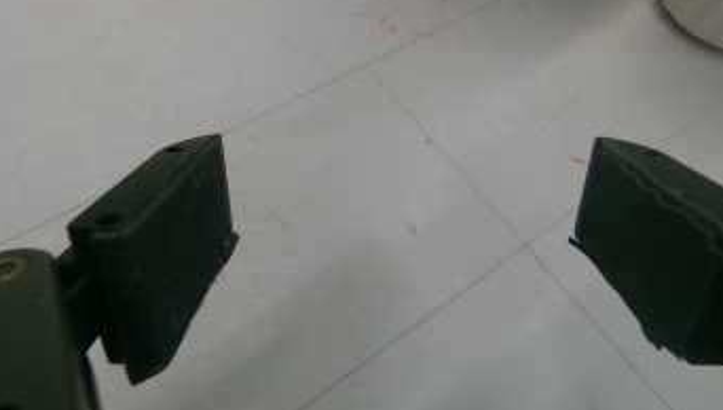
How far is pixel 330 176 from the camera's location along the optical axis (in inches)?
6.27

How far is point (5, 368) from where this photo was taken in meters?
0.052

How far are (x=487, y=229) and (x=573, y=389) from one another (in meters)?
0.054

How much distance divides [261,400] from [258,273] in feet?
0.120

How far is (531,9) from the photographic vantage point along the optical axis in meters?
0.200

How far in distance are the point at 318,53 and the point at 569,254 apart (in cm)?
12.1

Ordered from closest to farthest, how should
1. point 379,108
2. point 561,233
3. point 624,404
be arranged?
1. point 624,404
2. point 561,233
3. point 379,108

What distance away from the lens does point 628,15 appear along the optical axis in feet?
0.653

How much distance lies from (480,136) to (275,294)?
0.092 metres

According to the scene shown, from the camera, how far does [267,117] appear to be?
170 mm

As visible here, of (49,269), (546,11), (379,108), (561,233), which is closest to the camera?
(49,269)

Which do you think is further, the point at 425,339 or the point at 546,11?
the point at 546,11

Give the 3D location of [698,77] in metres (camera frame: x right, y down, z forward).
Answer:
(0.139, -0.053, 0.184)

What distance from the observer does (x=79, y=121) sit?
16.8cm

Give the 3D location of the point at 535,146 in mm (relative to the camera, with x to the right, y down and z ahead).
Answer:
(64, -21, 167)

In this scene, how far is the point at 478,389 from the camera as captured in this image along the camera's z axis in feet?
0.420

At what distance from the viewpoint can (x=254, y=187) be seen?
0.515ft

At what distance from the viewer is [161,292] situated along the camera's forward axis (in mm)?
76

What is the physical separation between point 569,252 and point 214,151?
0.375 feet

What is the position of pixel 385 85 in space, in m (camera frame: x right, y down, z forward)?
(0.010, -0.046, 0.178)

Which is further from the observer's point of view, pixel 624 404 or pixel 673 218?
pixel 624 404

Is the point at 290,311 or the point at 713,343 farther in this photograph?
the point at 290,311

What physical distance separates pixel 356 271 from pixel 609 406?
0.082 metres
